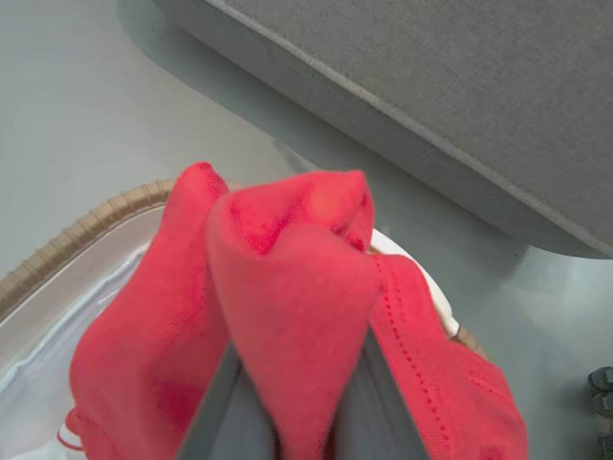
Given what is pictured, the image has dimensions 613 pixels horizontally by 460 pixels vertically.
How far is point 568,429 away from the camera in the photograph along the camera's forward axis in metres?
0.35

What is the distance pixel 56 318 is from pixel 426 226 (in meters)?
0.34

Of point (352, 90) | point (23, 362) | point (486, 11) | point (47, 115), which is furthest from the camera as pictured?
point (47, 115)

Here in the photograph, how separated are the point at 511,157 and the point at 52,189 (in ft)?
1.19

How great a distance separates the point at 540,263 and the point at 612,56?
279mm

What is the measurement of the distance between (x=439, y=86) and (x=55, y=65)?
354mm

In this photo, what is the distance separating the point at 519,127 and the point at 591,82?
46 mm

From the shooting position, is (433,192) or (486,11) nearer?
(486,11)

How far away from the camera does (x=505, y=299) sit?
15.49 inches

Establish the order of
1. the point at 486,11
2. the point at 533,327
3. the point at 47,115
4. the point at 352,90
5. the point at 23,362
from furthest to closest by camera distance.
the point at 533,327 → the point at 47,115 → the point at 352,90 → the point at 486,11 → the point at 23,362

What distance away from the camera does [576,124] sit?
0.23 metres

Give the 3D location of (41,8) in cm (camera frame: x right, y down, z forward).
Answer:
(-27.8, -23.4, 36.8)

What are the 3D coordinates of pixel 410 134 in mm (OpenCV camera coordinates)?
(82, -76, 294)

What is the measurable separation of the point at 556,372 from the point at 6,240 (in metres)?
0.52

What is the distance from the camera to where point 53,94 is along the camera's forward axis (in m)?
0.33

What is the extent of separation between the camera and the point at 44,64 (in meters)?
0.34

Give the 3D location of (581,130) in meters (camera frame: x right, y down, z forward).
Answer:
(0.171, -0.062, 0.233)

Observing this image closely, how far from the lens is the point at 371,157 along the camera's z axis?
414mm

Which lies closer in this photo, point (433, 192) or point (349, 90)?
point (349, 90)

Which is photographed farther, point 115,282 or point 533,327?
point 533,327

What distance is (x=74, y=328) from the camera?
18.0 centimetres

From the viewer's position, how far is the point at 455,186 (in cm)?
32.4

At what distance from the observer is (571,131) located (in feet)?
0.78
